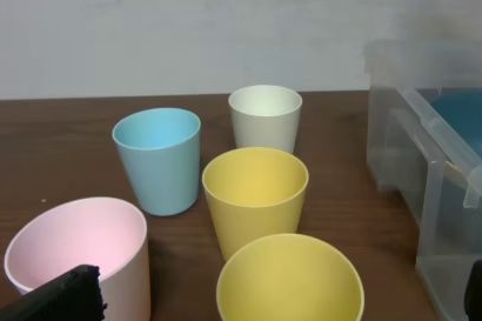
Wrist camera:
gripper axis vs the yellow cup at pixel x=254, y=178: inside 4 centimetres? No
Gripper needs to go left or right to reach the pink cup at pixel x=89, y=231? Left
Does the end effector need a leftward or rightward shift to align with the light blue cup at pixel x=158, y=134? Left
Tool tip moves 30 centimetres along its heading. Still short of the pink cup at pixel x=89, y=231 afterwards? No
